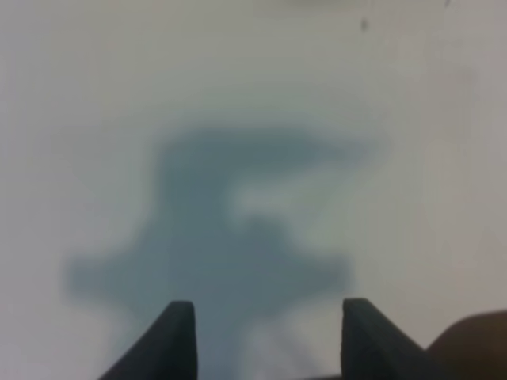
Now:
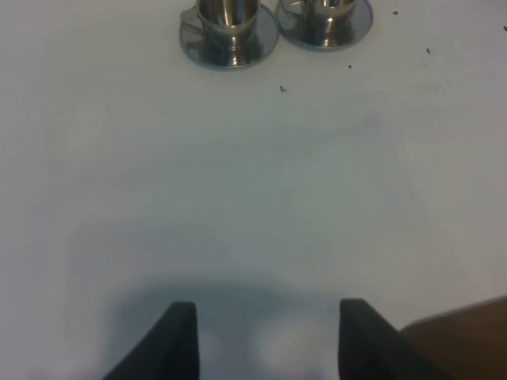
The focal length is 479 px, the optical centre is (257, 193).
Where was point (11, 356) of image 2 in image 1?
[66, 318]
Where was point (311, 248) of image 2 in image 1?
[375, 244]
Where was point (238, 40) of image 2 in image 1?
out of view
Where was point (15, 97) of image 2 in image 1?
[73, 36]
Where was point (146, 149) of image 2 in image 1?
[209, 111]
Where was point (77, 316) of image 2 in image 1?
[131, 285]
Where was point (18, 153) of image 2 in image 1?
[76, 103]
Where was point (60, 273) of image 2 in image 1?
[116, 239]
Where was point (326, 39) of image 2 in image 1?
out of view
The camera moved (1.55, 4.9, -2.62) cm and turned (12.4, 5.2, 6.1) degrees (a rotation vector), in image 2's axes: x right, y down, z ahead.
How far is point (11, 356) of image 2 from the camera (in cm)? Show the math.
Match in image 1: (66, 318)
Lens distortion: small
Without the rotation = (66, 318) rotated by (-12.4, -5.2, -6.1) degrees = (15, 472)
Parallax in y = 472 − 356 = 116 px
Pixels from centre = 472 − 193 = 279 px
Depth = (focal length × move down − pixels from centre × move ahead) ÷ parallax = (479 × 4.9 − 279 × (-2.62)) ÷ 116 = (2347.1 − (-730.98)) ÷ 116 = 3078.08 ÷ 116 = 26.5 cm
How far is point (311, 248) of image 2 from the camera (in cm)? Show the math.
Match in image 1: (375, 244)
Lens distortion: small
Without the rotation = (375, 244) rotated by (-12.4, -5.2, -6.1) degrees = (344, 340)
Parallax in y = 340 − 248 = 92 px
Pixels from centre = 340 − 193 = 147 px
Depth = (focal length × move down − pixels from centre × move ahead) ÷ parallax = (479 × 4.9 − 147 × (-2.62)) ÷ 92 = (2347.1 − (-385.14)) ÷ 92 = 2732.24 ÷ 92 = 29.7 cm
